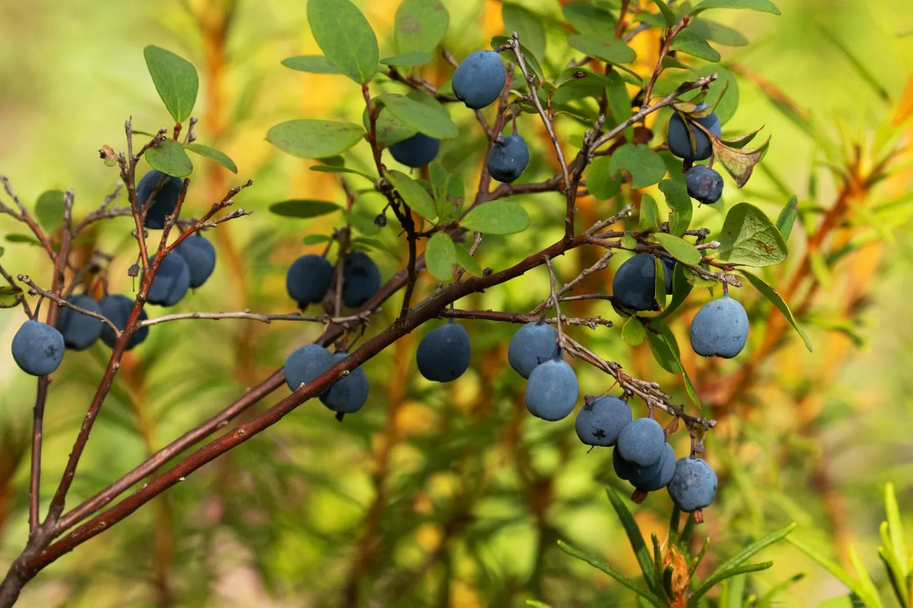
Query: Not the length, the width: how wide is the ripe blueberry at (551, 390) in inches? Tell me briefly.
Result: I'd estimate 0.4 inches.
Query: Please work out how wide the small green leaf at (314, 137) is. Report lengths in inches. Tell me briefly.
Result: 0.3 inches wide.
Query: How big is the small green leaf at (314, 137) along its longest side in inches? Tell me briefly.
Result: close to 0.7 inches
